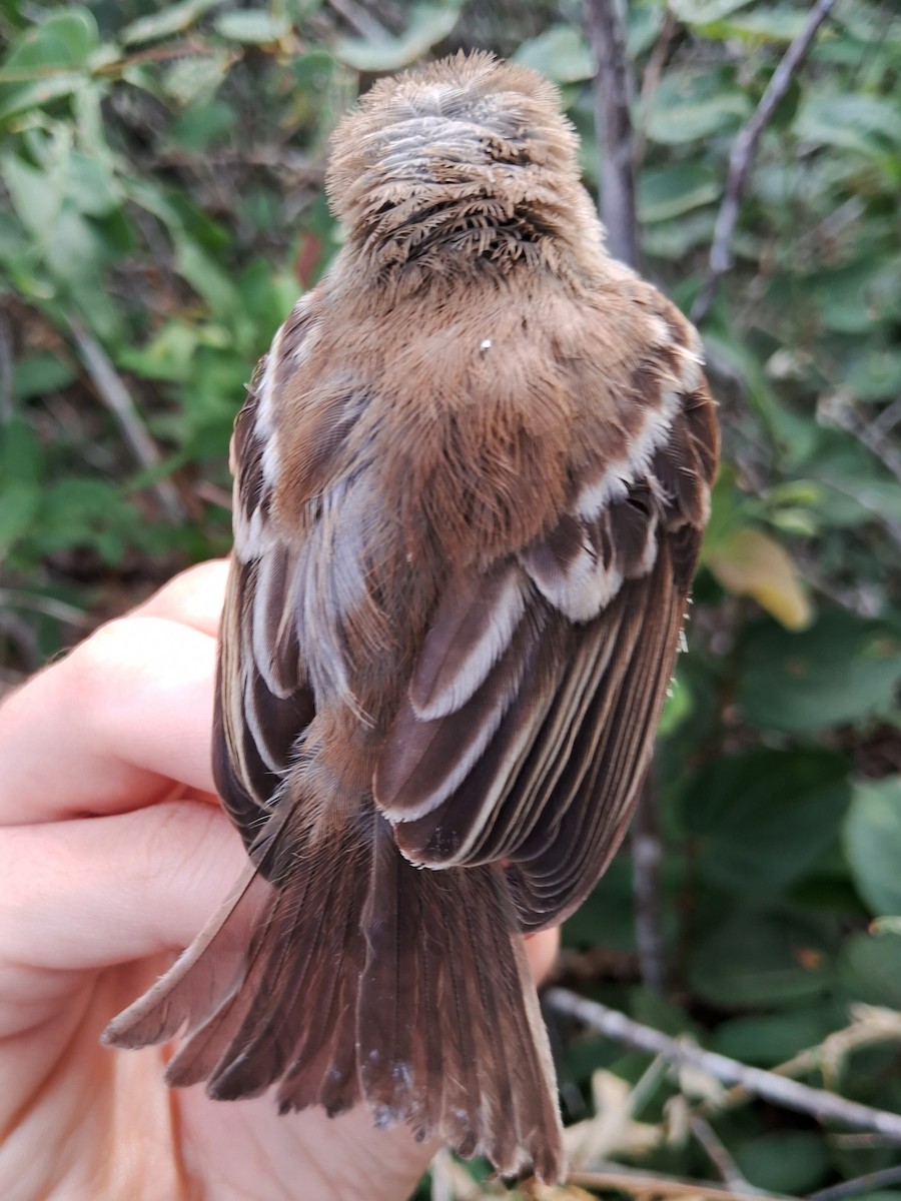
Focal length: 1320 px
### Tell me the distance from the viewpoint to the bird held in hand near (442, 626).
6.8 in

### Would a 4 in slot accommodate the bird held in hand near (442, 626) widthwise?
yes

